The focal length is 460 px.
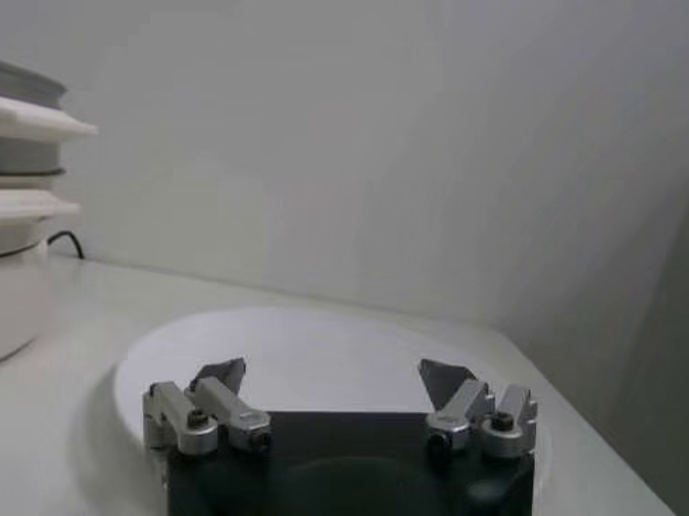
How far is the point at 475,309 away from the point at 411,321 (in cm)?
9.9

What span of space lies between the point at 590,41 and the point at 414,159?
26.2 cm

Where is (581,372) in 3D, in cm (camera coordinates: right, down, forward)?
(34.6, 16.7, 69.4)

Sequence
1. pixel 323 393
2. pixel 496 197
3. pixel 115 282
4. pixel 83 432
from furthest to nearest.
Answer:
pixel 496 197
pixel 115 282
pixel 323 393
pixel 83 432

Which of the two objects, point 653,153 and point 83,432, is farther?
point 653,153

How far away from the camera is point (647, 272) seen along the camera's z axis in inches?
26.17

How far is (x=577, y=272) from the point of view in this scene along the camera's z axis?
2.184ft

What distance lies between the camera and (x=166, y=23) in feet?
2.006

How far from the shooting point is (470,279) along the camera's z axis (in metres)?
0.669

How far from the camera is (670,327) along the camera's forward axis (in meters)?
0.679

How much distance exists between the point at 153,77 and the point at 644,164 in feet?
2.225

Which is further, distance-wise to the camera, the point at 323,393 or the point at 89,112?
the point at 89,112

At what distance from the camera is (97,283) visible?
1.865 ft

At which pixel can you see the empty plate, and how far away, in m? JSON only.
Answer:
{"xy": [308, 351], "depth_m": 0.452}

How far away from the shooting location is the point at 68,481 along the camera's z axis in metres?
0.241

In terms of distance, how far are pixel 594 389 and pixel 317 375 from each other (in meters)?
0.490

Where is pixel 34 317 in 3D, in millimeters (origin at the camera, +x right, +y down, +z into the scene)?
(-257, 49, 361)

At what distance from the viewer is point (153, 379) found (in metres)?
0.317
